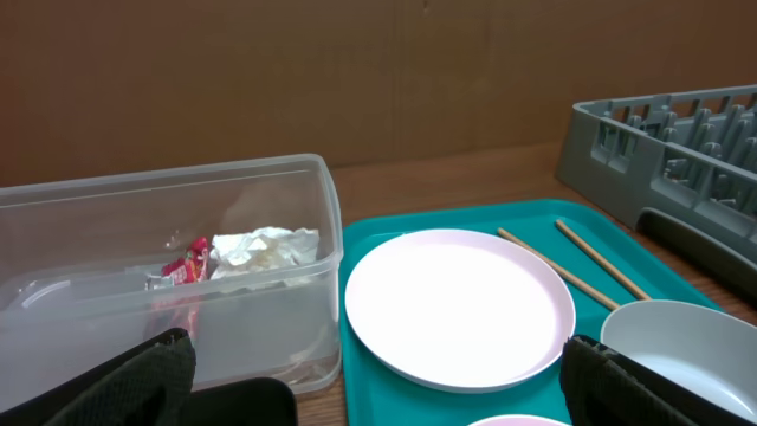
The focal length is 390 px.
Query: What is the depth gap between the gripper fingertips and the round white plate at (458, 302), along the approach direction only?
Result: Estimated 20.0 centimeters.
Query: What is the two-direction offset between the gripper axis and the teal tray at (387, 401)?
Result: Move 0.6 centimeters right and 16.1 centimeters down.
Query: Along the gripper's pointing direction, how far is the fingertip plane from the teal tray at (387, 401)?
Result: Around 11.0 centimeters forward.
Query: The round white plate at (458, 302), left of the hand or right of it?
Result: Looks like right.
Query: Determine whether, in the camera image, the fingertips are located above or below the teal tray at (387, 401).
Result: The fingertips appear above the teal tray at (387, 401) in the camera image.
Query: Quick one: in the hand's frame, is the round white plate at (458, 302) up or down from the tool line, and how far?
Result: Move 14.7 centimeters down.
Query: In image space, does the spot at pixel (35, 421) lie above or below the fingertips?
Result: The spot at pixel (35, 421) appears below the fingertips in the picture.
